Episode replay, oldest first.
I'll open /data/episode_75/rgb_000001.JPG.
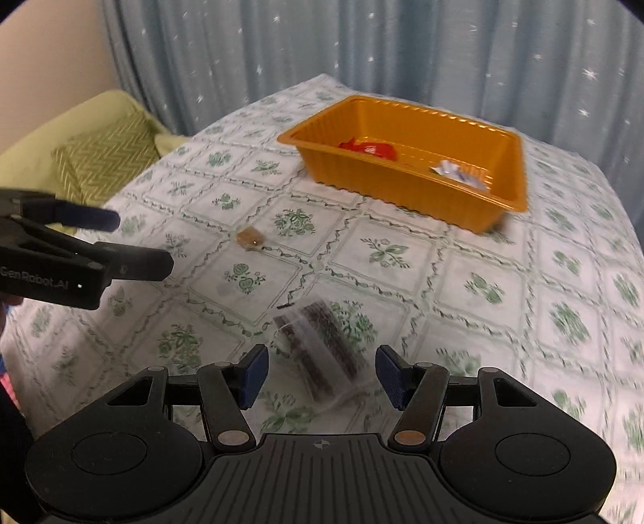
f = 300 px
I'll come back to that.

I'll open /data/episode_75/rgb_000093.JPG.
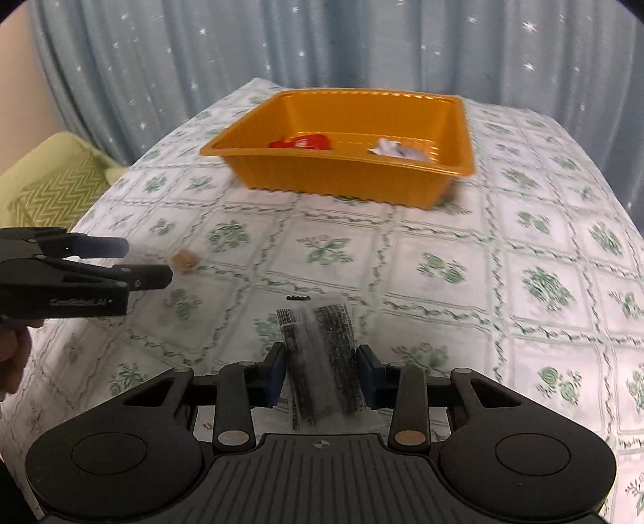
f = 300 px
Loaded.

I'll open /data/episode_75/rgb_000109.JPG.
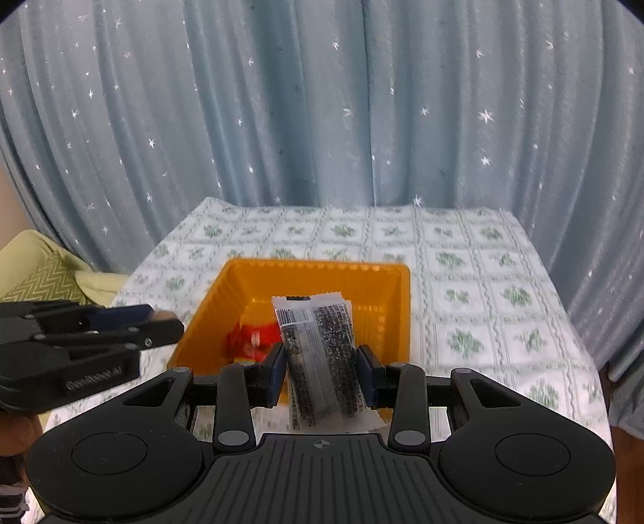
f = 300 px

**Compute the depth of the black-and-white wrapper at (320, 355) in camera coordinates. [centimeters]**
13.7 centimetres

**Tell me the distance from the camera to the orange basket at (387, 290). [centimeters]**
41.0 centimetres

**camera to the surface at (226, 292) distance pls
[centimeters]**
42.9 centimetres

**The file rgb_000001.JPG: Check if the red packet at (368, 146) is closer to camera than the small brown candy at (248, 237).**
no

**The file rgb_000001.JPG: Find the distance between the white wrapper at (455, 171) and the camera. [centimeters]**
32.5 centimetres

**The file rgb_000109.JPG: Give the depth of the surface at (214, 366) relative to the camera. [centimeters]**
38.1 centimetres

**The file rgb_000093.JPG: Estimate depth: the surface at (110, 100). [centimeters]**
83.3 centimetres

